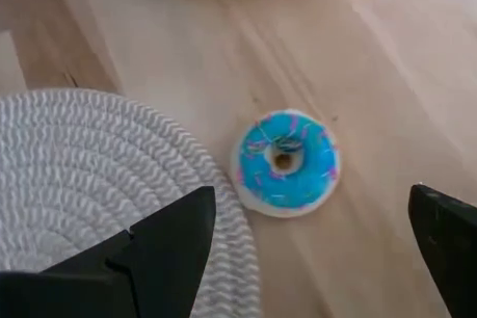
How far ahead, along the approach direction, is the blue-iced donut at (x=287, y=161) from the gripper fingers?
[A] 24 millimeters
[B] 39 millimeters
B
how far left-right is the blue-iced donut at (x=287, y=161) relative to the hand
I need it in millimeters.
left by 10 millimeters
